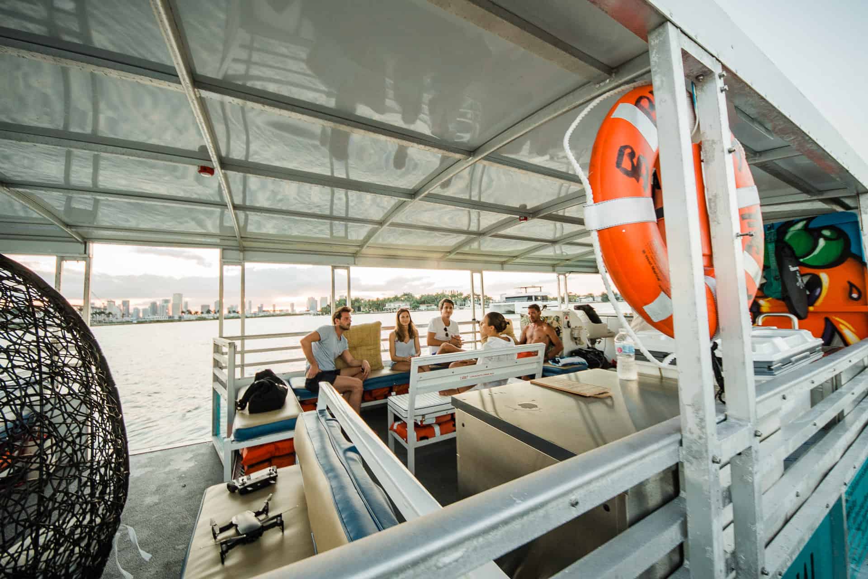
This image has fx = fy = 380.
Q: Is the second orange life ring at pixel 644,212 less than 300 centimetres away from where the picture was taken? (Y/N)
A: Y
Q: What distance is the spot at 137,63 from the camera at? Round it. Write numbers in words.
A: one hundred ninety-four centimetres
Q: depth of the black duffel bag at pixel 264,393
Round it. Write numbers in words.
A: two hundred ninety-three centimetres
